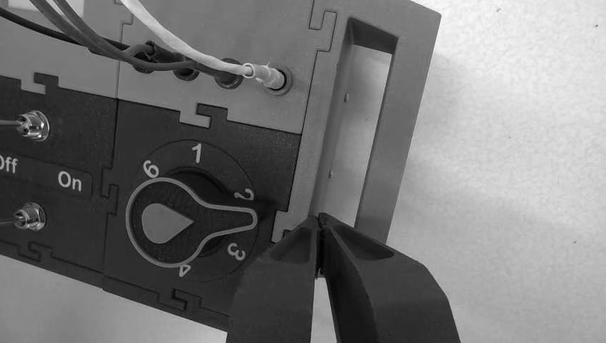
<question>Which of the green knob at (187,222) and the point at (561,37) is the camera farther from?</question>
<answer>The point at (561,37), by depth.</answer>
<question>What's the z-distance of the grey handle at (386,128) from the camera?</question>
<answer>Close to 14.2 cm.</answer>
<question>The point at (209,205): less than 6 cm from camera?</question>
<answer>Nope</answer>
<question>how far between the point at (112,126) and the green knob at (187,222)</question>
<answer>Around 6.8 cm, point to point.</answer>
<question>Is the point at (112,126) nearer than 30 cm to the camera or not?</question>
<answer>Yep</answer>
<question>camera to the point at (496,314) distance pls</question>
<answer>Looks like 21.6 cm.</answer>
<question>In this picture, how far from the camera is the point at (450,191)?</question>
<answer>Approximately 21.1 cm.</answer>
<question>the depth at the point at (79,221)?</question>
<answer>The camera is 16.6 cm from the point at (79,221).</answer>
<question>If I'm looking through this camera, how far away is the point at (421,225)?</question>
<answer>The point at (421,225) sits about 21.9 cm away.</answer>
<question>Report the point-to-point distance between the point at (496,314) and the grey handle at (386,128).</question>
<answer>Just about 17.4 cm.</answer>
